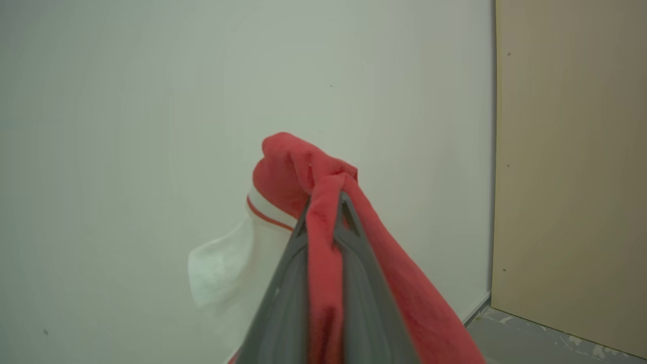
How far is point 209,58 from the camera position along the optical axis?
32.3 cm

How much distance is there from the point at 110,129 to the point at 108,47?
91 millimetres

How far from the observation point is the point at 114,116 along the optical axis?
27.7 cm

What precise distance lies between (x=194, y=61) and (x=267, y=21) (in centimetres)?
12.9

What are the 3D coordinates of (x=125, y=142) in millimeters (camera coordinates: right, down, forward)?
(-239, -61, 286)

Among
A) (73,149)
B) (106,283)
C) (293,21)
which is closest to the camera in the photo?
(73,149)

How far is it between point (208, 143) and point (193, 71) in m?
0.09

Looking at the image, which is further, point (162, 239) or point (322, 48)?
point (322, 48)

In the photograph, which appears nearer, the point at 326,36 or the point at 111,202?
the point at 111,202

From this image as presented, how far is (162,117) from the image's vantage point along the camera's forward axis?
303 mm

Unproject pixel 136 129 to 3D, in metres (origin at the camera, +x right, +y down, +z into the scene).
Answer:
(-0.229, -0.078, 0.291)

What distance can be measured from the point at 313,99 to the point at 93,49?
0.29 m

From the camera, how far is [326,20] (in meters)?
0.42

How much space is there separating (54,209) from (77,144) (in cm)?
7.5

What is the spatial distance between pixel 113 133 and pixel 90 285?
0.18 meters

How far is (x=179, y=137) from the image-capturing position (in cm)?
31.9

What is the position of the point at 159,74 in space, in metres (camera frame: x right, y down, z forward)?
(-0.205, -0.147, 0.296)

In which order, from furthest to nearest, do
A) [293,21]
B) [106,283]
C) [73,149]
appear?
[293,21] > [106,283] > [73,149]

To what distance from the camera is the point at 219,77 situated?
0.33 m

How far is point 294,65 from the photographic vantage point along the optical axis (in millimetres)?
394

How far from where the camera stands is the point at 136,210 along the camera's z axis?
0.985 feet

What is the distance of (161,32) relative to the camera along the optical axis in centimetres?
29.1
